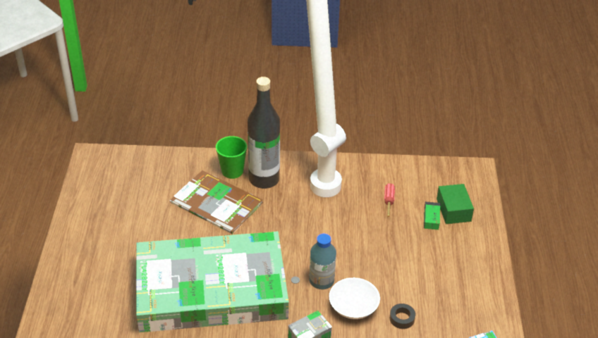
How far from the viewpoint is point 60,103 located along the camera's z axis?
3.860 metres

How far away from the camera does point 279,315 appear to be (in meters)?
2.038

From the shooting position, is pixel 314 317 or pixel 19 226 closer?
pixel 314 317

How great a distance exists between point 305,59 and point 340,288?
7.022 ft

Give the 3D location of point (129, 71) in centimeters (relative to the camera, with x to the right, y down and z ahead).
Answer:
(-70.7, -40.7, 402.2)

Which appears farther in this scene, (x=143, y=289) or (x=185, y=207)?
(x=185, y=207)

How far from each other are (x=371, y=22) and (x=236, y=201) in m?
2.201

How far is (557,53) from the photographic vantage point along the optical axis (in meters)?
4.170

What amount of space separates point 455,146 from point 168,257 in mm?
1869

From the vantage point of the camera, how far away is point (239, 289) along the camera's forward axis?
203.4 cm

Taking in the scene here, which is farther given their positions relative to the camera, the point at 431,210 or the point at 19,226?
the point at 19,226

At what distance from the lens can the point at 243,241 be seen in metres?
2.134

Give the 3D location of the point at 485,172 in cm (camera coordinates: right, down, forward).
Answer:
(46.3, 1.0, 239.7)

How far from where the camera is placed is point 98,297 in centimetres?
208.7

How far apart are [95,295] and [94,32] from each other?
2349 millimetres

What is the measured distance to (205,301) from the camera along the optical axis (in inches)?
79.13

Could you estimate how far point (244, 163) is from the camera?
235.6cm
